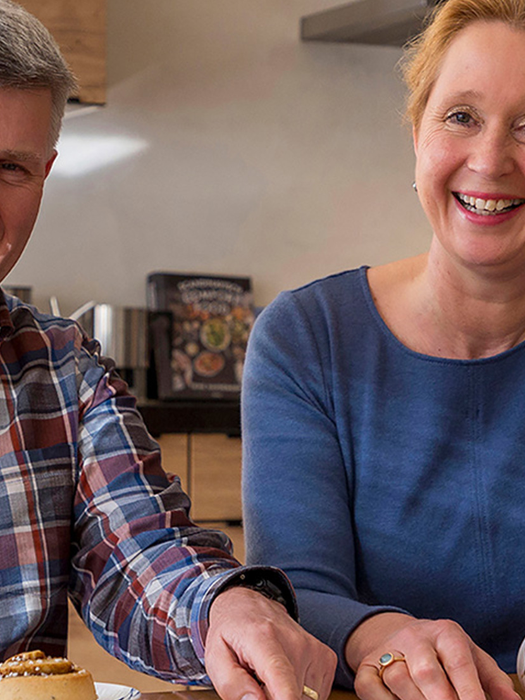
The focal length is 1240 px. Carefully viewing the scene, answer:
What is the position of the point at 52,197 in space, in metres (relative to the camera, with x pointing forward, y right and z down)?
(3.79, -0.64, -0.46)

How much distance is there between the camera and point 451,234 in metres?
1.52

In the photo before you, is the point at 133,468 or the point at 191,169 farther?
the point at 191,169

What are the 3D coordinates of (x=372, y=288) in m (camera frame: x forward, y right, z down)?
(1.63, 0.14, -0.08)

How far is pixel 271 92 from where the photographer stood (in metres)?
4.14

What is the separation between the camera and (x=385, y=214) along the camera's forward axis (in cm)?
435

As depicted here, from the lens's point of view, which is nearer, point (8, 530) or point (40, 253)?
point (8, 530)

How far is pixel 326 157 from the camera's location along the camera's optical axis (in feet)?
13.9

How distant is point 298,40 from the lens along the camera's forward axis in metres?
4.19

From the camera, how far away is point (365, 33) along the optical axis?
392 centimetres

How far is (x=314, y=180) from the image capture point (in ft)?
13.9

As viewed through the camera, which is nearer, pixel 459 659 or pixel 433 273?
pixel 459 659

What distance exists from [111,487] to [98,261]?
2.59m

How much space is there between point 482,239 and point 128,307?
236 centimetres

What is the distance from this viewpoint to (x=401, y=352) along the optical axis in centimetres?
155

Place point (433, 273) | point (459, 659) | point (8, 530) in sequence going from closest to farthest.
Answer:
point (459, 659)
point (8, 530)
point (433, 273)

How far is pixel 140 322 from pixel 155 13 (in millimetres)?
1014

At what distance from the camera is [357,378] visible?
5.02 ft

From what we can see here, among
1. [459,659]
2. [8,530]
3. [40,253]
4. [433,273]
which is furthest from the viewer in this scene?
[40,253]

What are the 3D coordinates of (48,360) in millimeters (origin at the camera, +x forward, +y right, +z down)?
(1390, -241, 12)

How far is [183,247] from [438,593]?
8.71 feet

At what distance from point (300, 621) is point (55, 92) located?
611 millimetres

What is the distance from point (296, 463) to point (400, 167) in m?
3.07
